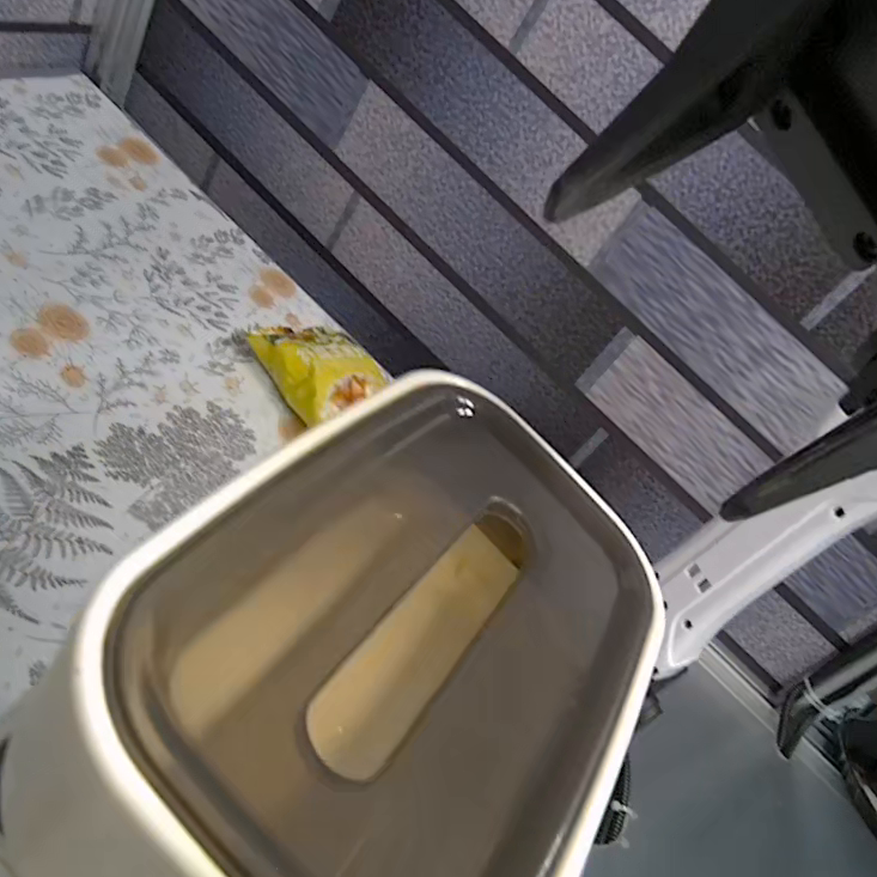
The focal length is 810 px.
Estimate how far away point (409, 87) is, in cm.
79.4
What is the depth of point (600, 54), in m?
0.707
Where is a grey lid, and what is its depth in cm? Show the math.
Pixel: (377, 655)
Edge pixels: (240, 501), (567, 856)
Span in pixels = √((567 − 240)² + (856 − 501)²) = 483 px
True span ≈ 10.6 cm
Depth = focal length × true span / span in pixels = 810 × 10.6 / 483 = 17.8 cm
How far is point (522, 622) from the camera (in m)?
0.226
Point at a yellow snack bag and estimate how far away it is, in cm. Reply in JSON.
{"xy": [321, 370], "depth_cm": 71.0}
